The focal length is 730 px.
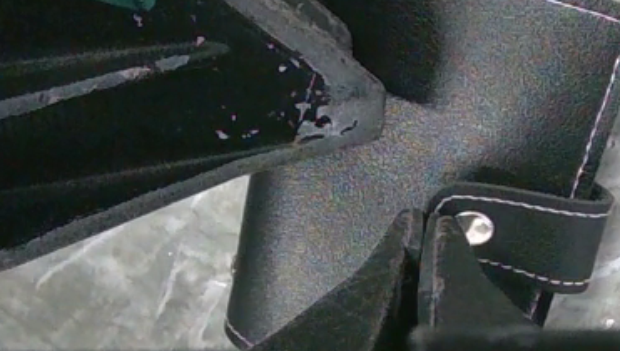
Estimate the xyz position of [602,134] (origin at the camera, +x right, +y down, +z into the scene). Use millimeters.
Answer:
(58, -8, 137)

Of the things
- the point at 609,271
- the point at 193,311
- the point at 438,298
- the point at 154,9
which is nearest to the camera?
the point at 438,298

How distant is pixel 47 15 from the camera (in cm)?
11.1

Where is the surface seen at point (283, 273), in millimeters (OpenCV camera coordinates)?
(-6, 23, 180)

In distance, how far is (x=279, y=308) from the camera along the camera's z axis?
0.18m

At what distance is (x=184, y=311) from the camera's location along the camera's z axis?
0.22 meters

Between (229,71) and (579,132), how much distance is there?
2.69 inches

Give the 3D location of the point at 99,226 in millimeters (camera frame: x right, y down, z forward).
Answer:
(-32, 8, 123)

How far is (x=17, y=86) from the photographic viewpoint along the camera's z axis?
11.0 cm

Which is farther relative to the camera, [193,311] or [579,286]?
[193,311]

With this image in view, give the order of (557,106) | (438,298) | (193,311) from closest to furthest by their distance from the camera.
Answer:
(438,298) < (557,106) < (193,311)

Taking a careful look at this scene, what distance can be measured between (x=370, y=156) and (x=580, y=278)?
0.05m

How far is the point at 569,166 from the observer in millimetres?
141

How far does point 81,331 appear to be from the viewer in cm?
23.9

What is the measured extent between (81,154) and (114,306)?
116 mm

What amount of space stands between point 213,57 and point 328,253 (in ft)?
0.22

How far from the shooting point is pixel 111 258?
8.89 inches

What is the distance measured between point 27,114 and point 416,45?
73mm

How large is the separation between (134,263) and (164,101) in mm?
109

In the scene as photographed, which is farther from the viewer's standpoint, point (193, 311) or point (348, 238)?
point (193, 311)

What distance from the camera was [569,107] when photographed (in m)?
0.14

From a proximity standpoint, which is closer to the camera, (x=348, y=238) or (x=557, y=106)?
(x=557, y=106)

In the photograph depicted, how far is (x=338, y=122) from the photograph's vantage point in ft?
0.45
